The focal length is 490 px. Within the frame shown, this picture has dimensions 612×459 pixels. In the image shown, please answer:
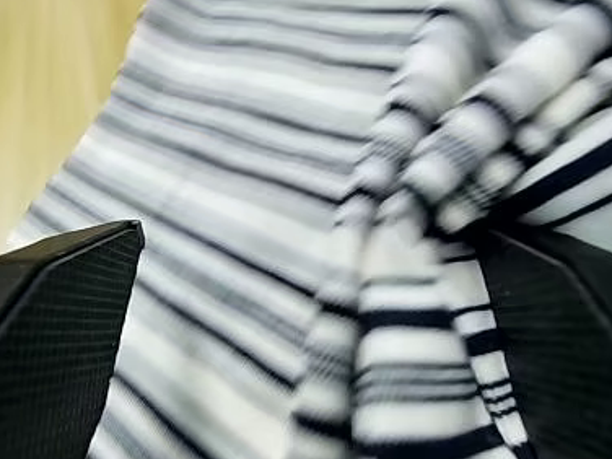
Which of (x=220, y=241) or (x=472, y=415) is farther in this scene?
(x=220, y=241)

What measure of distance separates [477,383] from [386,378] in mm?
15

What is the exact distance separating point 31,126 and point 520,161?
0.629 ft

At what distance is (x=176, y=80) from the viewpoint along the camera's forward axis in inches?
6.48

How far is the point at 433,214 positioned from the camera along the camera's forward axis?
8.6cm

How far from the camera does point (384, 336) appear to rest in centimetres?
8.2

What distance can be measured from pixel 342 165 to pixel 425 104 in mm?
28

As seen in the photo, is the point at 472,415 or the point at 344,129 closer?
the point at 472,415

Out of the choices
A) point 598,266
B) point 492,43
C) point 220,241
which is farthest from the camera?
point 220,241

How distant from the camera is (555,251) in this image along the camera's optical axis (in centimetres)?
6.9

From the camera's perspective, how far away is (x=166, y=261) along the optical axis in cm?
13.2

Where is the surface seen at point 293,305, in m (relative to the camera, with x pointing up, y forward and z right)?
(-0.017, 0.110, -0.003)

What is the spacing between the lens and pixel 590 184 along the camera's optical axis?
0.249 ft

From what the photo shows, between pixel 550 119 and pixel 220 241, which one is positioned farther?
pixel 220 241

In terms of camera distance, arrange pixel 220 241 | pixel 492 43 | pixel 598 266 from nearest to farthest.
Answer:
pixel 598 266
pixel 492 43
pixel 220 241

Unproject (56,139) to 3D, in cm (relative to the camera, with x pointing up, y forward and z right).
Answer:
(3.4, 18.8, -9.4)

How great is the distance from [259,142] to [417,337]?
0.073 metres

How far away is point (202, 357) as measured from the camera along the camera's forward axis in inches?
4.57

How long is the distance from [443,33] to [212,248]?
74mm

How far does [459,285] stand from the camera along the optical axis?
0.086m

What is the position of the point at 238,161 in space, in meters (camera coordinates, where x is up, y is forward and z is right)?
(0.019, 0.134, -0.018)

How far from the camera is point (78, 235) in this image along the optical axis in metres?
0.087

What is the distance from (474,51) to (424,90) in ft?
0.044
